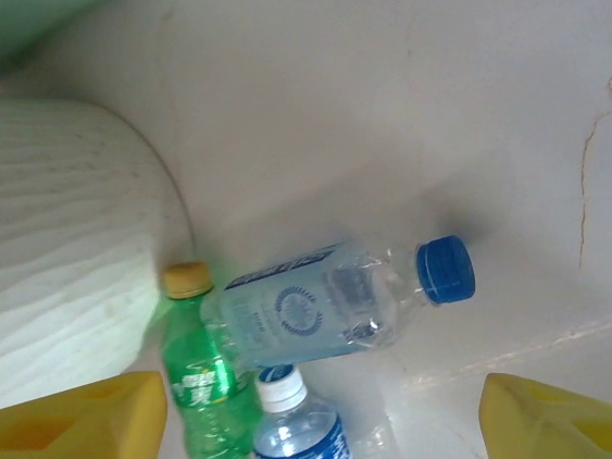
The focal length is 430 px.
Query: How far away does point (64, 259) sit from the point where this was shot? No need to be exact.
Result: Point (64, 259) sits about 23 centimeters away.
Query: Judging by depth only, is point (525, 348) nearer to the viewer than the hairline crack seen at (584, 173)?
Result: no
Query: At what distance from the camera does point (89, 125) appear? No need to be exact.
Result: Somewhere near 29 centimeters.
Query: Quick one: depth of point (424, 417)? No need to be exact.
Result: Maybe 28 centimeters.
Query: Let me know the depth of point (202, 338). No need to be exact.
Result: The camera is 29 centimeters from point (202, 338).
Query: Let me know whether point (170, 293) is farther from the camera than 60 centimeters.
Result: no
